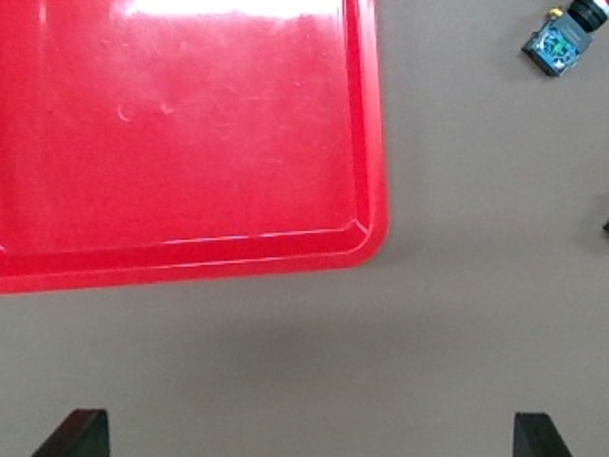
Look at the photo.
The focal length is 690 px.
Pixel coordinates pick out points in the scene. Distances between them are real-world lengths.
| d(the spot at pixel (606, 200), the spot at pixel (80, 154)) | 42.7 centimetres |
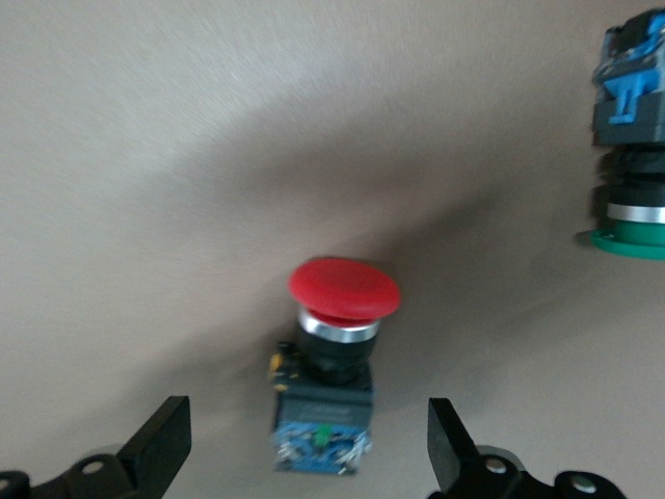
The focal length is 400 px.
| d(the spot at pixel (301, 16), the spot at pixel (79, 314)) | 13.8 centimetres |
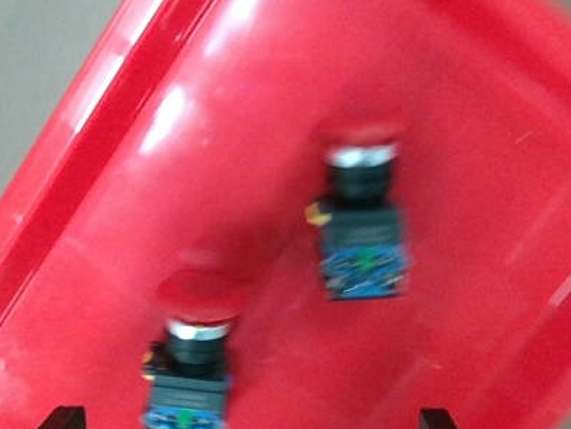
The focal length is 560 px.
| d(the spot at pixel (242, 206), the spot at pixel (354, 154)) | 6.0 centimetres |
